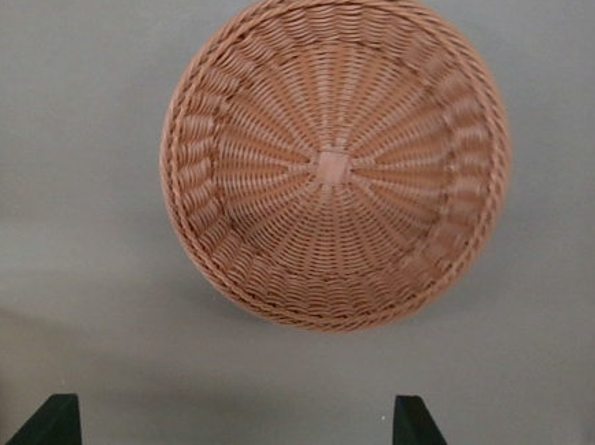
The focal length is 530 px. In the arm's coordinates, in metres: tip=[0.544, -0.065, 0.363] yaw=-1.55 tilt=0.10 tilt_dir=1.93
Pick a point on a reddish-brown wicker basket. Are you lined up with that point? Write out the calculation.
Reddish-brown wicker basket: pixel (336, 151)
Going straight down, the gripper lands at: (300, 215)
Offset right in the picture ≈ 0.033 m
Offset up in the picture ≈ 0.059 m
Picture right, in the arm's axes = (cos(yaw), sin(yaw)) = (cos(-1.55), sin(-1.55)) = (0.021, -1.000)
Picture up, in the arm's axes = (-sin(yaw), cos(yaw)) = (1.000, 0.021)
Move = offset right × picture right + offset up × picture up = 0.033 × (0.021, -1.000) + 0.059 × (1.000, 0.021) = (0.060, -0.032) m
Goal = tip + move = (0.544, -0.065) + (0.060, -0.032) = (0.604, -0.097) m
Distance to move = √(0.060² + (-0.032)²) = 0.068 m
Lined up (within 0.02 m)? 0.068 ≥ 0.02, so no
